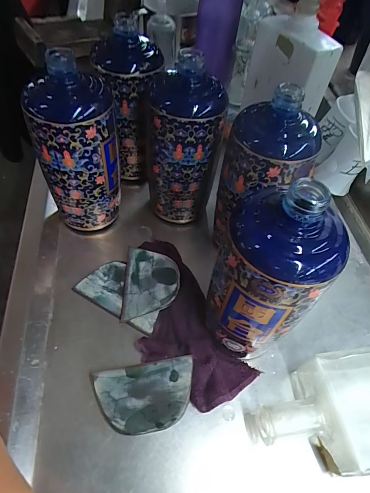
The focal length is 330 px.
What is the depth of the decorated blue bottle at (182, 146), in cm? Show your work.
Endpoints: (197, 49), (162, 219)
Physical size ≈ 19.6 cm
Size in the image = sqrt((197 - 162)^2 + (219 - 49)^2) = 174 px
Depth = focal length * physical size / size in the image = 330 * 19.6 / 174 = 37.2 cm
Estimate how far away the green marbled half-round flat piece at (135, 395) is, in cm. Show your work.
Endpoints: (93, 390), (192, 372)
Physical size ≈ 8.9 cm
Size in the image = sqrt((192 - 93)^2 + (390 - 372)^2) = 101 px
Depth = focal length * physical size / size in the image = 330 * 8.9 / 101 = 29.1 cm
